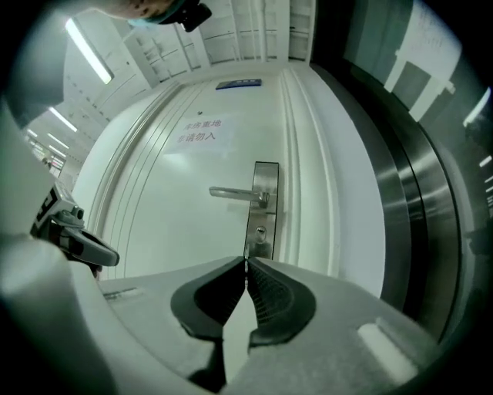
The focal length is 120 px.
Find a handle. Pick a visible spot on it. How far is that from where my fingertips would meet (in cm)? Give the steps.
Where the fingertips would meet: at (240, 251), depth: about 10.7 cm
Handle: at (260, 197), depth: about 23.8 cm
Forward = object depth - fingertip depth = 23.8 - 10.7 = 13.1 cm
Right of the fingertips: about 3.4 cm
Down from the fingertips: about -5.0 cm
Distance = sqrt(forward^2 + right^2 + down^2) = sqrt(13.1^2 + 3.4^2 + (-5.0)^2) = 14.4 cm
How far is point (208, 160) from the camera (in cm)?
37.0
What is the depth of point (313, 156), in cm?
27.5
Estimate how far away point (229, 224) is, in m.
0.290
